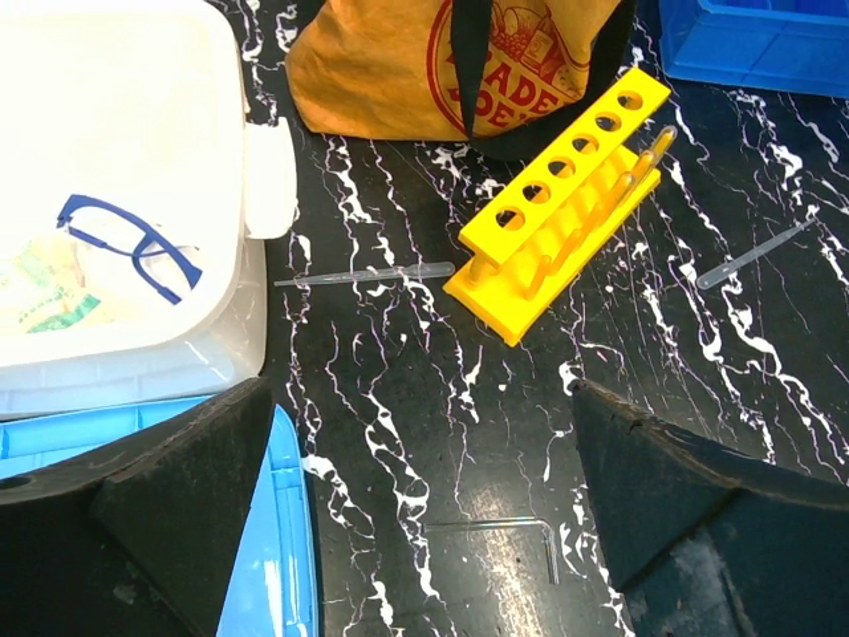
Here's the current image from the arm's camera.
> The yellow six-hole rack at pixel column 563, row 198 stays put; if you carried the white tub at pixel column 252, row 174 there, would you move it right or left across the image?
right
> To bring the small metal hex key to the white tub at pixel column 252, row 174, should the robot move it toward the left or the right side of the image?
left
> To head to the small metal hex key, should the white tub at pixel column 252, row 174 move down or up in the image?
down
